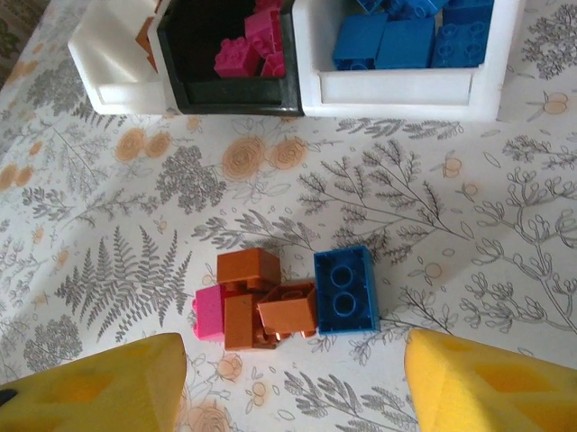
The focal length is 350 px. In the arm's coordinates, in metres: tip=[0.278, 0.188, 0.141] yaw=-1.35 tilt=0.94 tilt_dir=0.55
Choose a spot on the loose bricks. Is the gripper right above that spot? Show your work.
Loose bricks: pixel (279, 301)
Spot straight below the gripper: (385, 363)
Offset right in the image ≈ -0.048 m
Offset up in the image ≈ 0.032 m
Image right, in the arm's axes = (cos(yaw), sin(yaw)) = (cos(-1.35), sin(-1.35)) = (0.219, -0.976)
Image up, in the arm's axes = (-sin(yaw), cos(yaw)) = (0.976, 0.219)
Move = offset right × image right + offset up × image up = -0.048 × (0.219, -0.976) + 0.032 × (0.976, 0.219) = (0.021, 0.054) m
Target = tip + move = (0.278, 0.188) + (0.021, 0.054) = (0.299, 0.242) m
Length of the move = √(0.021² + 0.054²) = 0.058 m
Lined up (within 0.02 m)? 0.058 ≥ 0.02, so no
